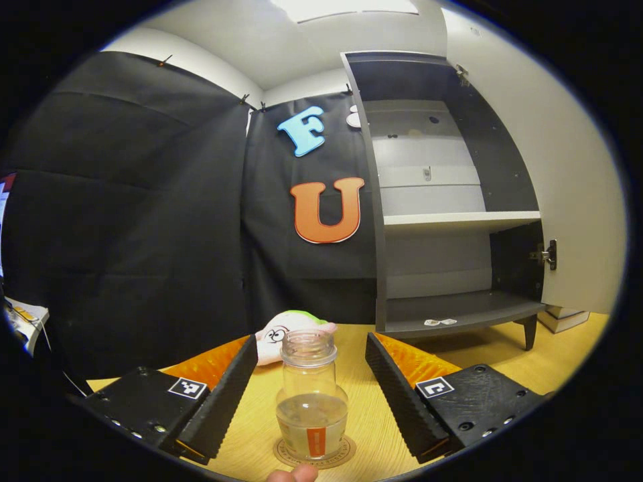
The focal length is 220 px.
What is the Euclidean distance between the surface at (145, 282) and the surface at (192, 279)? No need to be exact. Answer in a sentence.
It comes to 20 cm.
Give the depth of the surface at (145, 282) relative to the camera. No need to be exact. Answer in a sentence.
I'd estimate 57 cm.
distance camera the surface at (231, 293)
No need to be exact. Answer in a sentence.
It's 81 cm away.
